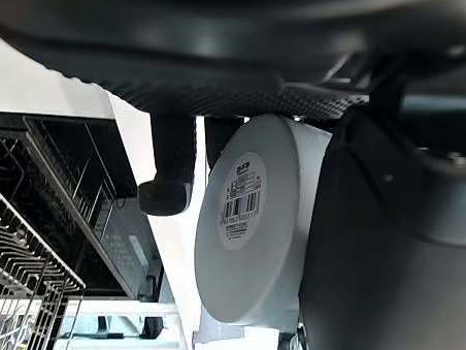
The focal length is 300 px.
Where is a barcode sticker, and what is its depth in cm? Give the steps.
Location: (243, 193)
Opposite edges: (231, 249), (253, 152)
Apparent size = √((253 − 231)² + (249 − 152)²) = 99 px
True size ≈ 3.1 cm
Distance from the camera = focal length × true size ÷ apparent size = 300 × 3.1 ÷ 99 = 9.4 cm
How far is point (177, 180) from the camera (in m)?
0.129
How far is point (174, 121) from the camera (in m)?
0.124
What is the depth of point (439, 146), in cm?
5.1
